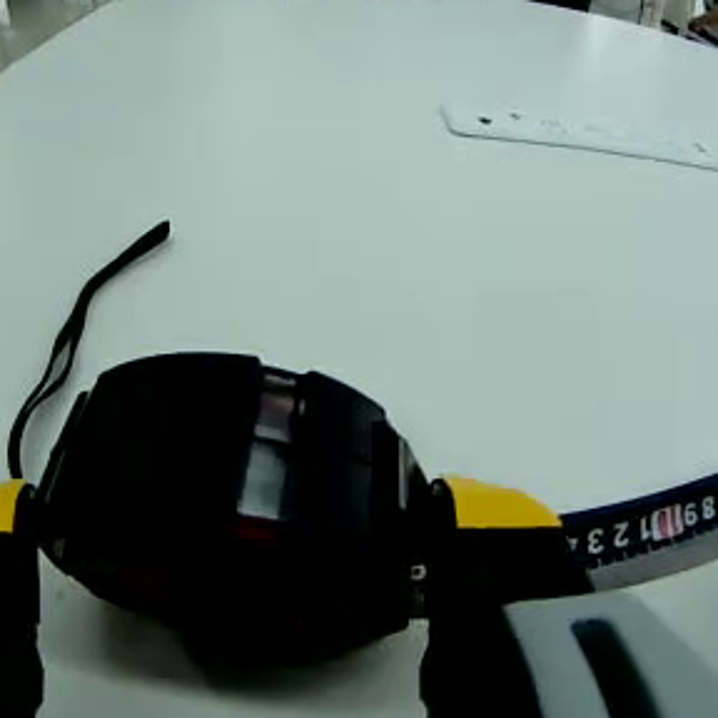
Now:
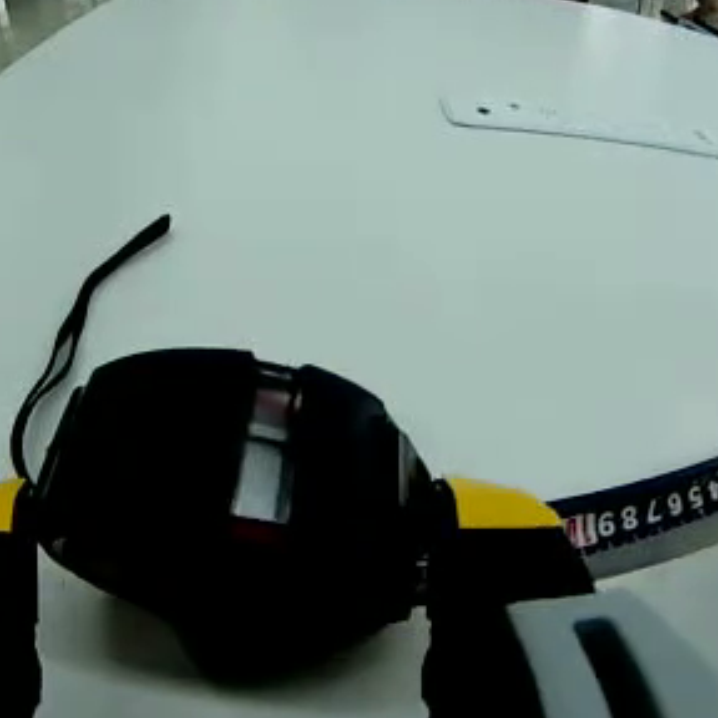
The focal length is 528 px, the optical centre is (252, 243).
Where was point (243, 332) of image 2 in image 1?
[249, 337]
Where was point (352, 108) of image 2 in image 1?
[354, 115]
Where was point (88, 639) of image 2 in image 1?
[89, 640]
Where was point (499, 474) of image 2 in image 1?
[497, 477]
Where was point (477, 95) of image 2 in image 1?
[478, 105]
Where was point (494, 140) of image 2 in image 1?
[496, 151]
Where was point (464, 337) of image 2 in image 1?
[463, 346]
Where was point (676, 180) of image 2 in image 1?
[675, 192]
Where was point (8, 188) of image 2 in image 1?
[10, 189]
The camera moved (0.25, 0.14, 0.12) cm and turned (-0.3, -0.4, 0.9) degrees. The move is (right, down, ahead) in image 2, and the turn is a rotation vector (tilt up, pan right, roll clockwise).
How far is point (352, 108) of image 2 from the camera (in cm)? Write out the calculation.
Match in image 1: (354, 115)
Lens distortion: small
Without the rotation = (354, 115) rotated by (0.3, 0.4, -0.9) degrees = (356, 110)
Shift in x = 356 − 352 = 4 px, too small to triangulate
Depth ≈ 37.2 cm
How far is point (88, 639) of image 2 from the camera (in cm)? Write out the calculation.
Match in image 1: (89, 640)
Lens distortion: too large to triangulate
Depth ≈ 11.5 cm
